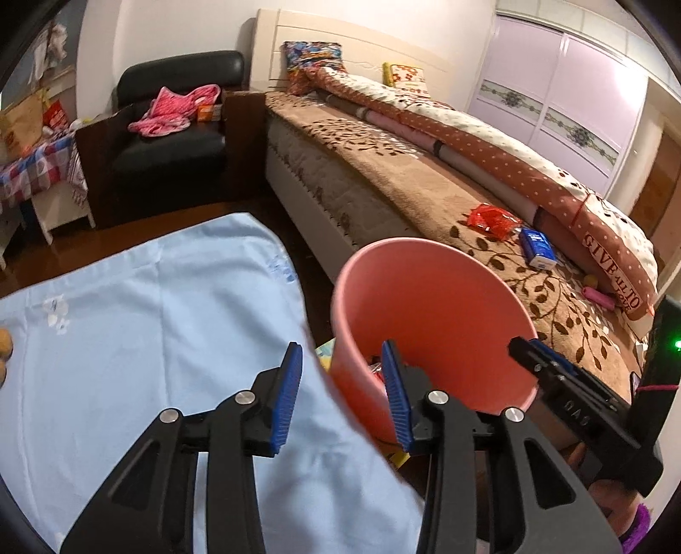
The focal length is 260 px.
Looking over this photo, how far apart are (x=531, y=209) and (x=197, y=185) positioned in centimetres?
123.5

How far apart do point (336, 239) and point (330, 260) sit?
0.277 feet

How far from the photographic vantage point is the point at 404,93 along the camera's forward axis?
0.756m

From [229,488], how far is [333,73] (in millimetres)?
1409

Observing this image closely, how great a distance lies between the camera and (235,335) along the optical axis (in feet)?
0.674

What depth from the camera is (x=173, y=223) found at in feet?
3.255

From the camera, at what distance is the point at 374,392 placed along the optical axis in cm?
15.9

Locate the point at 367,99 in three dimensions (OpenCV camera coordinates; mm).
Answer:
(97, -673, 802)

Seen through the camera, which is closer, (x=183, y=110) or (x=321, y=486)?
(x=321, y=486)

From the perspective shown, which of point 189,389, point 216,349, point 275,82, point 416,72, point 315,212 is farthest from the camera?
point 416,72

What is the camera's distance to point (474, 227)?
15.46 inches

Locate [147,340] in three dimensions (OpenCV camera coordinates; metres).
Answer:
(-0.169, 0.051, 0.178)

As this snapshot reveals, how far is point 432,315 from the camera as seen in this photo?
34.0 cm

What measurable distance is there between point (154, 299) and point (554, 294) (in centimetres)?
51.9

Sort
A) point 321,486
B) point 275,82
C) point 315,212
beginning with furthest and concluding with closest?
1. point 275,82
2. point 315,212
3. point 321,486

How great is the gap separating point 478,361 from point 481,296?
0.279 ft

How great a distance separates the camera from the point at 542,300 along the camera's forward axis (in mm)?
297

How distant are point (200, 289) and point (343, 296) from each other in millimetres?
137

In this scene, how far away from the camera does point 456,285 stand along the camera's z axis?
1.004 ft

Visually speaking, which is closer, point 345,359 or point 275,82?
point 345,359

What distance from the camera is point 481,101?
205.2 centimetres

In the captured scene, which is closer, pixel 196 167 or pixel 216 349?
pixel 216 349

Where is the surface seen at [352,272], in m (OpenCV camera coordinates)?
(0.010, -0.008, 0.237)
